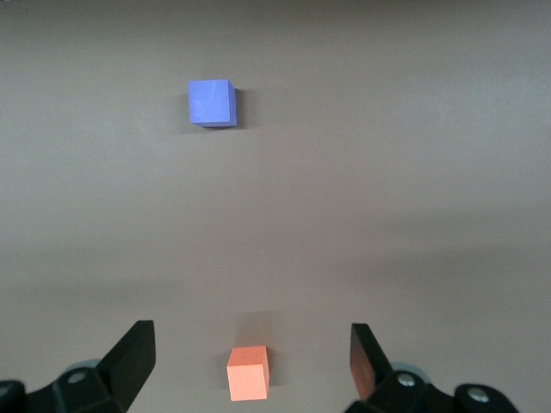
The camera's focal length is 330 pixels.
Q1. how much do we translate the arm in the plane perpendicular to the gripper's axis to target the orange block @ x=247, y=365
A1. You point straight at the orange block @ x=247, y=365 after moving 0.035 m to the left and 0.242 m down.

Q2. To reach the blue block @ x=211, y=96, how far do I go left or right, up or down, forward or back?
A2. To land the fingertips on the blue block @ x=211, y=96, translate the gripper 0.082 m to the left, 0.183 m up and 0.343 m forward.

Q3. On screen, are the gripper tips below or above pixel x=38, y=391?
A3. In the image, the gripper tips are above pixel x=38, y=391.

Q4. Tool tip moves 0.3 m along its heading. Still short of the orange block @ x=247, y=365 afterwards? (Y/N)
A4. Y

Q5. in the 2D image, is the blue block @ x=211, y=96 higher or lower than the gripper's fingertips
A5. In the 2D image, the blue block @ x=211, y=96 appears higher than the gripper's fingertips.

